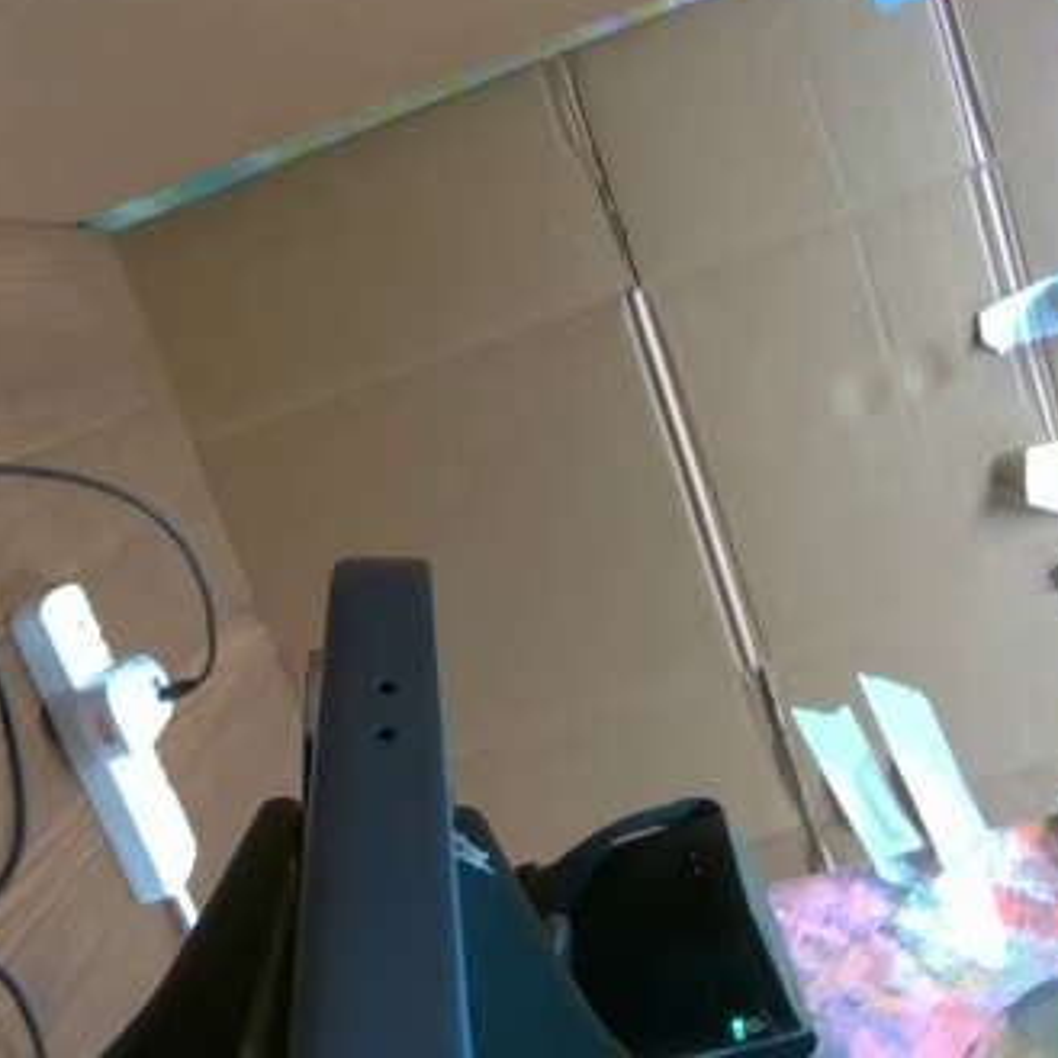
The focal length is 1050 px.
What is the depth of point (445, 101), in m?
0.92
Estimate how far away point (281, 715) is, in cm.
100.6
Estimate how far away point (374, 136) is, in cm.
93.0
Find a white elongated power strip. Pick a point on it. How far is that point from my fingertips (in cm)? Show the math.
Where the fingertips would meet: at (378, 850), depth ≈ 9.5 cm
White elongated power strip: at (110, 715), depth ≈ 61.8 cm
Ahead = object depth − fingertip depth = 61.8 − 9.5 = 52.3 cm
Right of the fingertips ≈ -16.3 cm
Down from the fingertips ≈ 10.5 cm
Total distance = √(ahead² + right² + down²) = √(52.3² + (-16.3)² + 10.5²) = 55.8 cm
